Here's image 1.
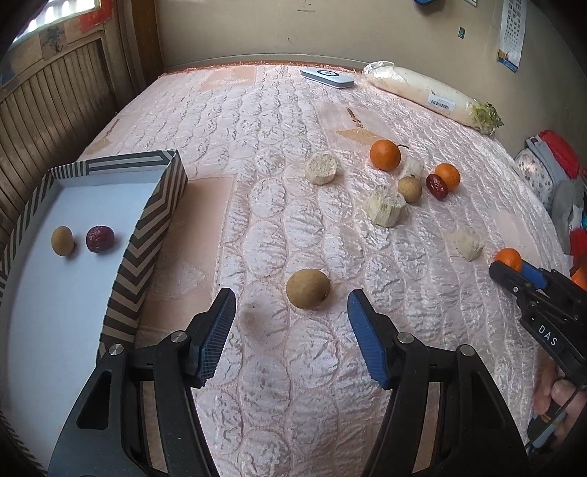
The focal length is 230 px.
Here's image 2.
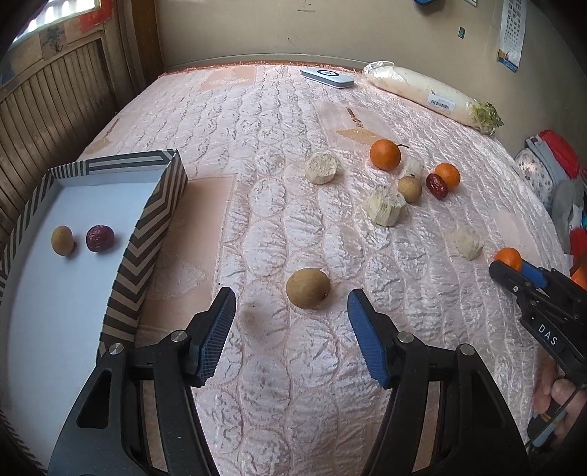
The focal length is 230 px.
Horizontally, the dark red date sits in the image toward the left.
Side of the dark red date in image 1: left.
